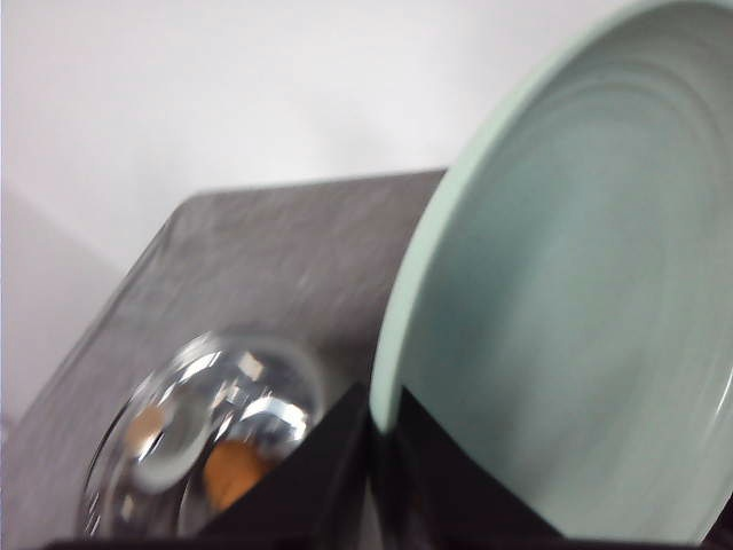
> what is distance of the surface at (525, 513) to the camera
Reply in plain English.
I'd estimate 6.6 cm.
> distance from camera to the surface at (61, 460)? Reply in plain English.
About 71.0 cm from the camera.
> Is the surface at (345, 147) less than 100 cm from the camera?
Yes
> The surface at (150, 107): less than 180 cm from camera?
Yes
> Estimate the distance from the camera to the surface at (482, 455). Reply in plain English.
15.0 cm from the camera.
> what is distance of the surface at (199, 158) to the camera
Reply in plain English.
About 92.7 cm.
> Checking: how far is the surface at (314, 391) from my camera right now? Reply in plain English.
Depth: 41.2 cm.
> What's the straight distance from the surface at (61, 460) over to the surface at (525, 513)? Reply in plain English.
Best guess: 81.7 cm.
